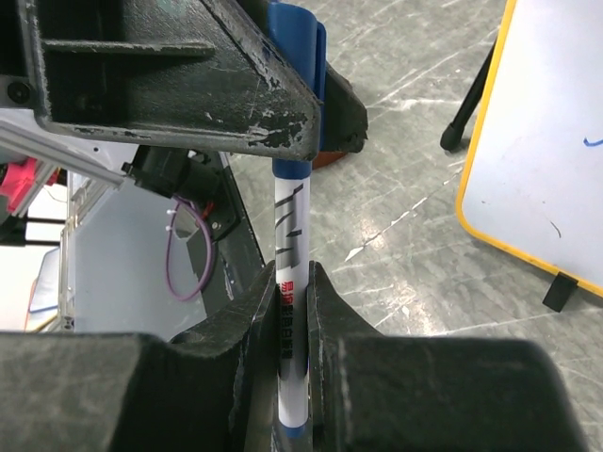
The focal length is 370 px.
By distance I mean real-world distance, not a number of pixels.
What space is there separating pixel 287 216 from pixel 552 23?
0.243 meters

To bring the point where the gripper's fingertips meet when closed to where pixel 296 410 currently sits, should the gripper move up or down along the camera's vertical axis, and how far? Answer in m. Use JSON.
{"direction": "down", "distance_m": 0.041}

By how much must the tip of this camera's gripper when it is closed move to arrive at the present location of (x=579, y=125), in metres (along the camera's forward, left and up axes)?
(0.086, -0.180, 0.082)

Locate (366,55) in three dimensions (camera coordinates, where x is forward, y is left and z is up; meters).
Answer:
(0.491, -0.078, 0.225)

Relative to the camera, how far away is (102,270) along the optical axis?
0.765m

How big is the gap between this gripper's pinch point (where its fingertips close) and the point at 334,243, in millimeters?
284

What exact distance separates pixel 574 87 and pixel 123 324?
69.9cm

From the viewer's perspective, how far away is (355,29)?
1.704ft

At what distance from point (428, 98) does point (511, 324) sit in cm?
25.2

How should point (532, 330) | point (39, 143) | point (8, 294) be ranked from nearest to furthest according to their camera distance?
point (532, 330)
point (39, 143)
point (8, 294)

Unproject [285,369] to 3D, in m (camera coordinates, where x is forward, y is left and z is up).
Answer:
(0.117, 0.007, -0.046)

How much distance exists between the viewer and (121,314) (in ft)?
2.186

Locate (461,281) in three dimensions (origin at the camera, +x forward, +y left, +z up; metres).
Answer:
(0.332, -0.137, -0.051)

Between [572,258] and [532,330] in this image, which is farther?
[532,330]

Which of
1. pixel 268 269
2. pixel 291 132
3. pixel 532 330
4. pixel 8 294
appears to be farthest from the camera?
pixel 8 294

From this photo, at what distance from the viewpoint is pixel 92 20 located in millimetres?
97

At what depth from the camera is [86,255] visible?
840 mm

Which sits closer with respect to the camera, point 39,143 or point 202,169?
point 202,169

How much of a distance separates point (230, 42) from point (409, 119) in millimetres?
366

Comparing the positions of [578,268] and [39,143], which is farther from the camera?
[39,143]

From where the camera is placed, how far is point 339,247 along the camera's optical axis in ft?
1.392

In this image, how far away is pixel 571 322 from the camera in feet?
0.901

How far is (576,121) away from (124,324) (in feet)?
2.267

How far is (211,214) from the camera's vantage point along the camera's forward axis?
0.578 meters

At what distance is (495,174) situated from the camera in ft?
0.946

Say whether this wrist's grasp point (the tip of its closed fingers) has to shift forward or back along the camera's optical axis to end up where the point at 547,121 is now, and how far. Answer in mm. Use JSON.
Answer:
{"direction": "forward", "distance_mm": 100}

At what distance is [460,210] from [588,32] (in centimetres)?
14.8
